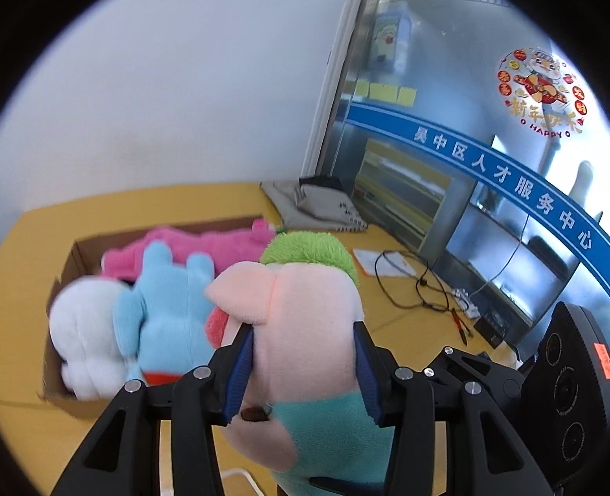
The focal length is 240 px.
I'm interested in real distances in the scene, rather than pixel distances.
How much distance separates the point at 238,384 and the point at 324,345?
0.137ft

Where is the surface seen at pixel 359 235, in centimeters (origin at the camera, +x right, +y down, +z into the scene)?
(16.8, -3.8, 73.6)

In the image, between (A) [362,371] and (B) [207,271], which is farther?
(B) [207,271]

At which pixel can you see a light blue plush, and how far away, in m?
(168, 308), 0.231 m

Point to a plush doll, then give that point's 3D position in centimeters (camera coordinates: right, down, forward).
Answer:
(301,327), at (-0.1, 3.6, 10.6)

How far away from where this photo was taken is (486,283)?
0.535 meters

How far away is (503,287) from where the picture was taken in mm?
490

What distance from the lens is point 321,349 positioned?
10.2 cm

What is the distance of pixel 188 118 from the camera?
2.216 ft

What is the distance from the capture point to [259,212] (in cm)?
73.8

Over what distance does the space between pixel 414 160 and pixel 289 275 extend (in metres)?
0.742

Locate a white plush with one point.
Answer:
(87, 332)

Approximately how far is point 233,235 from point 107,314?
237mm

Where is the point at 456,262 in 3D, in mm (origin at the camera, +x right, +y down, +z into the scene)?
(452, 39, 617)

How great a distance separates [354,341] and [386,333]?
1.203ft

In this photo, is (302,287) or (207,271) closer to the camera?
(302,287)

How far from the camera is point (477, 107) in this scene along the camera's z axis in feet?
1.520

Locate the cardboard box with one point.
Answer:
(71,257)

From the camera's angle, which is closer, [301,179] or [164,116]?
[164,116]

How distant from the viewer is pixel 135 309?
20.8cm

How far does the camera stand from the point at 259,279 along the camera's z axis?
0.127 metres

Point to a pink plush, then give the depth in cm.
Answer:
(195, 246), 36.9 cm

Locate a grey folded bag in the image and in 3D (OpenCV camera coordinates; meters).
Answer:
(317,202), at (0.039, -0.144, 0.757)
